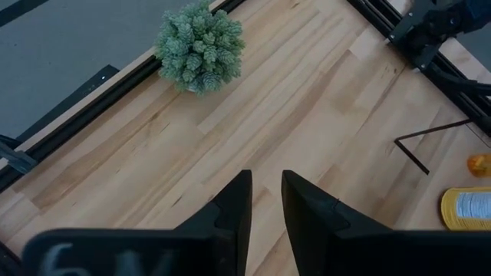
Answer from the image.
To bring the tool in line with the green spiky plant ball at 200,45, nudge it left.
In this image, the depth of the green spiky plant ball at 200,45 is roughly 0.363 m.
